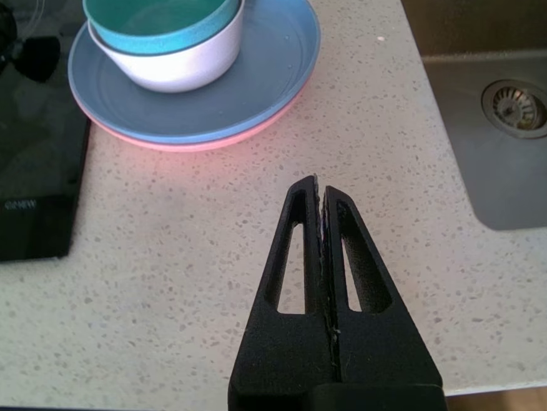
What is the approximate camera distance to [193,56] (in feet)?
0.94

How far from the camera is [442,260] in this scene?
27.6 cm

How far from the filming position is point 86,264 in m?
0.28

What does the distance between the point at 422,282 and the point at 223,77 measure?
8.83 inches

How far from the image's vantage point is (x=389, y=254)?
0.28 meters

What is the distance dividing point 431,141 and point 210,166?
173 millimetres

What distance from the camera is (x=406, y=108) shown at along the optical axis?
0.33 m

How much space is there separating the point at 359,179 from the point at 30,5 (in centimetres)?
37.1

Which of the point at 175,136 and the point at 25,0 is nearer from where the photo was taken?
the point at 175,136

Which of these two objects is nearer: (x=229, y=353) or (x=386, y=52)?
(x=229, y=353)

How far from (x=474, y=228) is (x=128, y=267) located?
0.24m

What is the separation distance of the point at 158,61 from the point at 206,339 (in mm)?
191

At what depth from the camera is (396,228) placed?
11.26 inches

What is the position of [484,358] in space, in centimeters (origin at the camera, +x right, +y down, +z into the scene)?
(13.1, 9.5, 24.8)

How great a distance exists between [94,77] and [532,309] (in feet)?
1.20

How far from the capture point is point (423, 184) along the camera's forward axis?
0.30 meters

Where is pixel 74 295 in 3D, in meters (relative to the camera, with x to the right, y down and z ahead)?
(-0.133, 0.060, 0.270)

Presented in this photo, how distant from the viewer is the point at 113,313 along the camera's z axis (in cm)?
26.4

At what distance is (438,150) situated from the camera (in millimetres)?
311

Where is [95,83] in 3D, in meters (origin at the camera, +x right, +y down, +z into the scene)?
(-0.142, -0.097, 0.325)
